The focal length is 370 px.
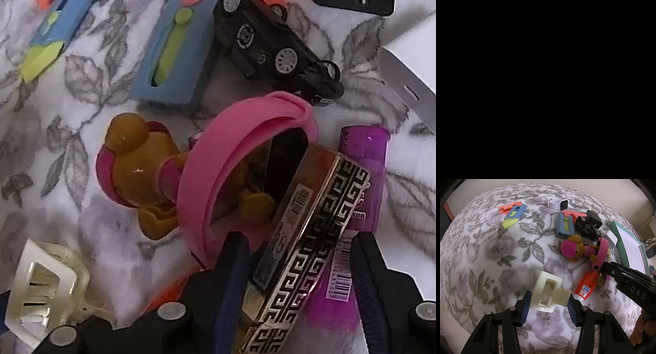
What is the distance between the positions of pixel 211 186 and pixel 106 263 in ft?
0.31

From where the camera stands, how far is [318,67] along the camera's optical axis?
0.14m

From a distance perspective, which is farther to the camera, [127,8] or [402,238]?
[127,8]

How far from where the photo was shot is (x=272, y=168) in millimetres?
132

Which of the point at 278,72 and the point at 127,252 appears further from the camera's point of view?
the point at 127,252

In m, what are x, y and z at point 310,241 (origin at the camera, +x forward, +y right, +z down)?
(0.116, 0.030, 0.021)

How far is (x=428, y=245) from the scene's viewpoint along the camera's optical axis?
0.12 meters

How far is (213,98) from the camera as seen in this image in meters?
0.18

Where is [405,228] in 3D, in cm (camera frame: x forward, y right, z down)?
(12.6, 7.0, 2.1)

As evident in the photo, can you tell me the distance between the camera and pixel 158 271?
0.16 metres

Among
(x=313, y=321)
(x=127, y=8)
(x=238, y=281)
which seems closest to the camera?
(x=238, y=281)

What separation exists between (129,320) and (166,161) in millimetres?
81

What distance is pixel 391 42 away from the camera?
122 mm

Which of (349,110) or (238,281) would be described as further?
(349,110)

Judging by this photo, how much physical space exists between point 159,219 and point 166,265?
1.52 inches

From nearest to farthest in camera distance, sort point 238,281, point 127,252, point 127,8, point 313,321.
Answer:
point 238,281 < point 313,321 < point 127,252 < point 127,8

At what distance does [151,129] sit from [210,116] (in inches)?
1.33

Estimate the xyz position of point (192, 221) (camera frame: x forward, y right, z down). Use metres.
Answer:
(0.116, -0.008, 0.014)

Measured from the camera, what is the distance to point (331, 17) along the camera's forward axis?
0.16 m

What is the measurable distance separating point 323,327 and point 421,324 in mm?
59

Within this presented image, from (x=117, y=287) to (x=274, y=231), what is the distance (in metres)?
0.09

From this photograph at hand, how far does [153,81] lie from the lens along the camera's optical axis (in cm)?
17.8

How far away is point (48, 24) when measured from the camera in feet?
0.77
